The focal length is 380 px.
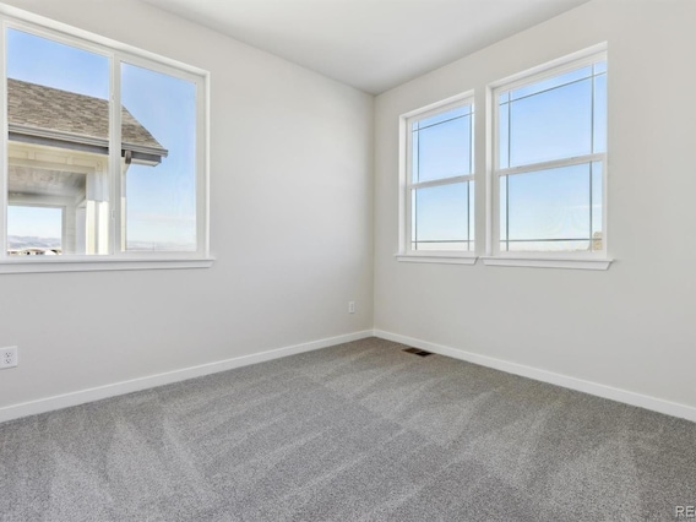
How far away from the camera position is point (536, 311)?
2891 millimetres

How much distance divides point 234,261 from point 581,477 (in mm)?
2702

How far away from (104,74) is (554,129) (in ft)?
10.8

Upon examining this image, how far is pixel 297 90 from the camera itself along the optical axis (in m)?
3.56

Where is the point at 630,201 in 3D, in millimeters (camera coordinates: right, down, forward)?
(1833, -385, 2384)

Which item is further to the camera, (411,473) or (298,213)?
(298,213)

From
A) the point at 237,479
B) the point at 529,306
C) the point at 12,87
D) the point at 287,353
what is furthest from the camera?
the point at 287,353

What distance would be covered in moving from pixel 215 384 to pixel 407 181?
2.65 metres

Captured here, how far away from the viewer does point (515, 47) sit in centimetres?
296

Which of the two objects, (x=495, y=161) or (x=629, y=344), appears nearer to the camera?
(x=629, y=344)

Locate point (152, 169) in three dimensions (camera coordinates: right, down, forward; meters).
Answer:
(-1.44, -0.68, 2.87)

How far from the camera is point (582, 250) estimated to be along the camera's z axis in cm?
270

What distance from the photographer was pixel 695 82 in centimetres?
213

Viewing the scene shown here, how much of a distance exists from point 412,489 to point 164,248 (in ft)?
7.81

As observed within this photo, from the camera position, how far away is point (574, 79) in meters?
2.75

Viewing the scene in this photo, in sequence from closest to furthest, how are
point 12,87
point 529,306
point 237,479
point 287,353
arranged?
point 237,479, point 12,87, point 529,306, point 287,353

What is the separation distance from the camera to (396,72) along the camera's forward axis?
3.66m

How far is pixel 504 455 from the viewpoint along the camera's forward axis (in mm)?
1828

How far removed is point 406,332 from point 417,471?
2.26m

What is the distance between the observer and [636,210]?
236 centimetres

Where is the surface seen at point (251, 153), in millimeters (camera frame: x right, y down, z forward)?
(-820, -920, 3284)

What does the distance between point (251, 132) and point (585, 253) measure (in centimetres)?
280
